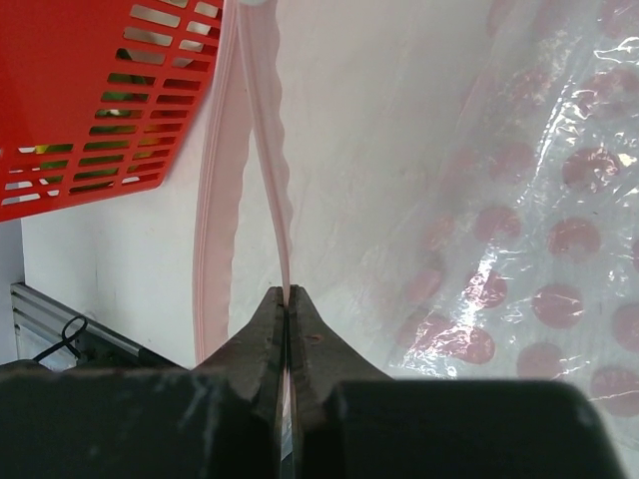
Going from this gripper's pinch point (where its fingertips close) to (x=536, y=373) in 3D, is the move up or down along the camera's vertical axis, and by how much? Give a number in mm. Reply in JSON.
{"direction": "down", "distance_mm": 63}

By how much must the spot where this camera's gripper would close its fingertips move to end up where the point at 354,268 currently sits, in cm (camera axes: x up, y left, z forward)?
(-0.3, -3.7, 17.5)

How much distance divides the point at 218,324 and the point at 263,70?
0.238 m

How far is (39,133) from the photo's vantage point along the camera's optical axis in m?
0.278

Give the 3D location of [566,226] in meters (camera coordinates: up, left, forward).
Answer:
(0.008, -0.140, 0.253)

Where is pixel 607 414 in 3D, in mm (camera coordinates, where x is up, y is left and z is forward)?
(-100, -164, 254)

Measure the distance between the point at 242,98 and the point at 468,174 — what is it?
0.636 feet

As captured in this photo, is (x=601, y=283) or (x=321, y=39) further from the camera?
(x=321, y=39)

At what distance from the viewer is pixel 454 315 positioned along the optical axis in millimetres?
291

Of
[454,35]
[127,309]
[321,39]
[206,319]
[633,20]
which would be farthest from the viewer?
[127,309]

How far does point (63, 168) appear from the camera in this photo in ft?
1.041

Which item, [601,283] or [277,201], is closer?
[601,283]

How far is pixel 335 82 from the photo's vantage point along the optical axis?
312mm

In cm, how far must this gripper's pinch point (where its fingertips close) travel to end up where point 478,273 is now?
17.2

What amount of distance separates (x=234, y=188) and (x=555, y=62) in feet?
0.831

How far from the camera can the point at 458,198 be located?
0.915 feet

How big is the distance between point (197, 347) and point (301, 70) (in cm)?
28.9

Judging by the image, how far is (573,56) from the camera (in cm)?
24.0

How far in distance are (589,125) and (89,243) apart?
53.1cm

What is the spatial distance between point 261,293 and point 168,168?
0.158 m

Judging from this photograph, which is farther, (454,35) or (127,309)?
(127,309)

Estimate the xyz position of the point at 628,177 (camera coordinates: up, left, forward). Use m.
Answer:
(0.033, -0.162, 0.236)

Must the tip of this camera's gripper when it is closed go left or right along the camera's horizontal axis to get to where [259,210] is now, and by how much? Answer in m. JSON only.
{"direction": "left", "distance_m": 0.042}

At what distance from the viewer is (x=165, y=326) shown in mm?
466

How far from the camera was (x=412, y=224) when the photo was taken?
29.6 cm

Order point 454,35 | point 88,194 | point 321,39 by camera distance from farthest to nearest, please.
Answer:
point 88,194 → point 321,39 → point 454,35

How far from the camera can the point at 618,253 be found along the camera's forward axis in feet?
0.796
